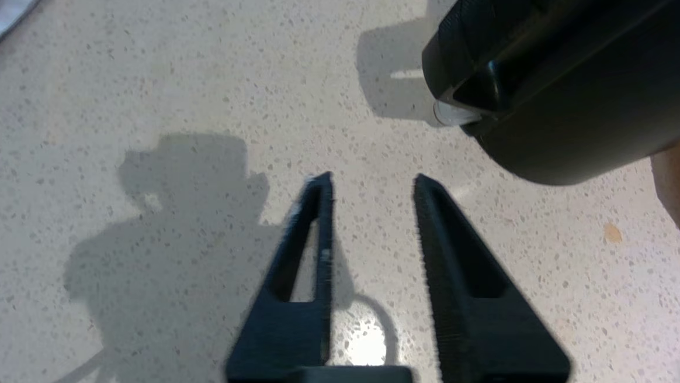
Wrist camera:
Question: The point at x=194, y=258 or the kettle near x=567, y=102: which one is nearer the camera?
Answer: the kettle near x=567, y=102

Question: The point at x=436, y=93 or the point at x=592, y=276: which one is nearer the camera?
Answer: the point at x=436, y=93

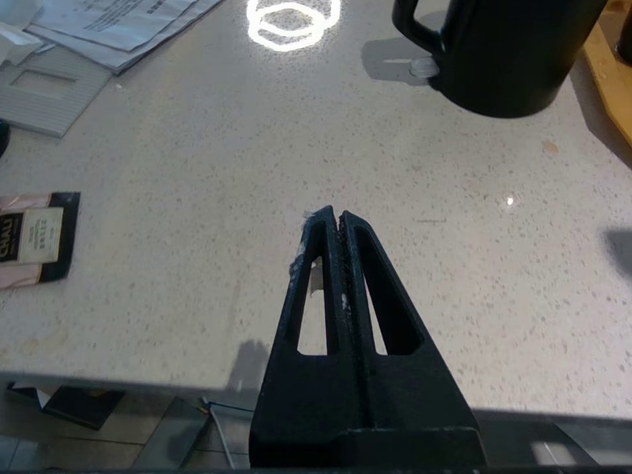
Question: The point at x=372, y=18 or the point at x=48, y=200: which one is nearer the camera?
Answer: the point at x=48, y=200

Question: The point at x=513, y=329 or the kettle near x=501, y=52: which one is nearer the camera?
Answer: the point at x=513, y=329

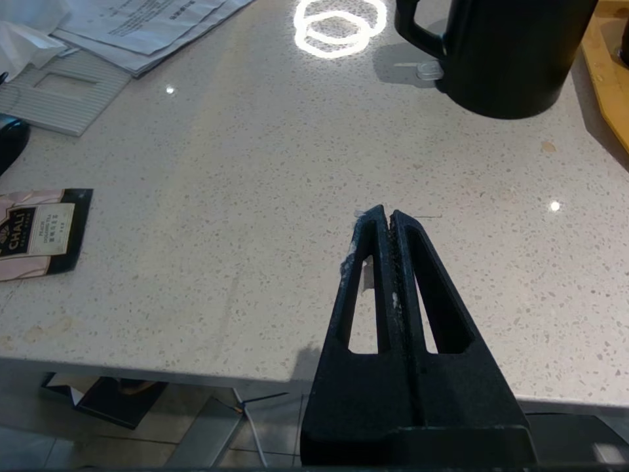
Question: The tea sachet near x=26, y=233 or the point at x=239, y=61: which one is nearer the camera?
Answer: the tea sachet near x=26, y=233

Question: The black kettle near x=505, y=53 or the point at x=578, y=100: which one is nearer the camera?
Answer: the black kettle near x=505, y=53

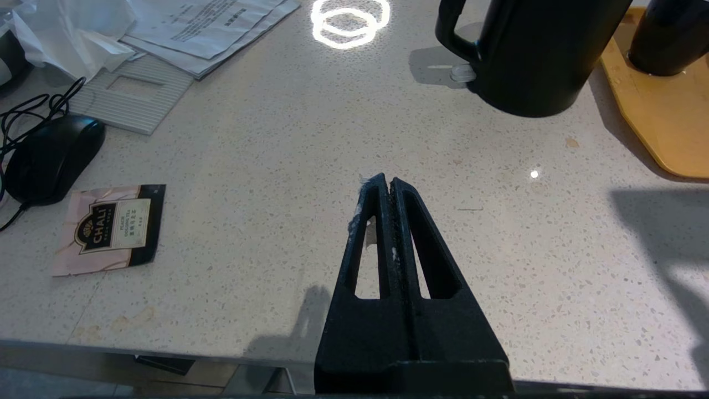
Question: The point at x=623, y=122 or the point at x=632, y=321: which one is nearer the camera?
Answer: the point at x=632, y=321

